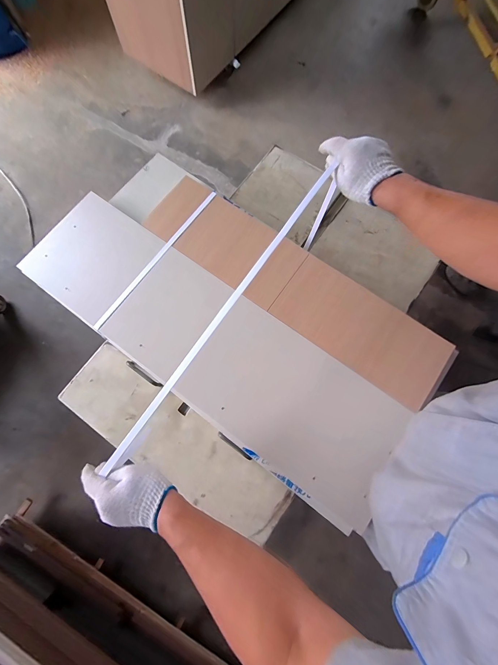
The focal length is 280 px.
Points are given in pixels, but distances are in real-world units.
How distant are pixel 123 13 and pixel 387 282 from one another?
1849 millimetres

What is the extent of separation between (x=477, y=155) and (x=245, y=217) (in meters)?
1.548

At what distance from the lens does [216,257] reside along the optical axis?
66.8cm

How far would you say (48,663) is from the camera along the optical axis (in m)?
0.806

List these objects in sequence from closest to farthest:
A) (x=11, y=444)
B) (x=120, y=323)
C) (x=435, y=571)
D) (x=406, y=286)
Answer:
(x=435, y=571)
(x=120, y=323)
(x=406, y=286)
(x=11, y=444)

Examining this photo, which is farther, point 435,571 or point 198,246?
point 198,246

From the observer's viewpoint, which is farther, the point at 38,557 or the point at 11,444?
the point at 11,444

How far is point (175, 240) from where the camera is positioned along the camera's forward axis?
665 millimetres

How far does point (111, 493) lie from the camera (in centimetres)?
39.6

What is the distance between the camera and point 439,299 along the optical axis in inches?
51.51

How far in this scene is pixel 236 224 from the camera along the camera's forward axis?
2.252 ft

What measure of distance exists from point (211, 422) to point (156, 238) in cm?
44.5

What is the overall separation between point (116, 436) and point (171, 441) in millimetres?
123

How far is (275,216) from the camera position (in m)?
0.775

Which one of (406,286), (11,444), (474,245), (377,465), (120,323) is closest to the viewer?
(474,245)

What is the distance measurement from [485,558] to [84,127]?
224.5 cm

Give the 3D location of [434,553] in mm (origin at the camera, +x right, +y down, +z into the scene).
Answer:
(166, 197, 255)

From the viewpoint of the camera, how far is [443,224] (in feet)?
1.358

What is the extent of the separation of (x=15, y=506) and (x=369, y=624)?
160.4 centimetres

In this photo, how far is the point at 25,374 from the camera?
134.9 cm

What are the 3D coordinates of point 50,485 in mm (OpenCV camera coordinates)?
(-931, 719, 1328)

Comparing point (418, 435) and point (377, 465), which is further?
point (377, 465)

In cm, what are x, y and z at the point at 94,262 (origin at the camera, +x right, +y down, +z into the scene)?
(-36.3, -16.4, 66.4)
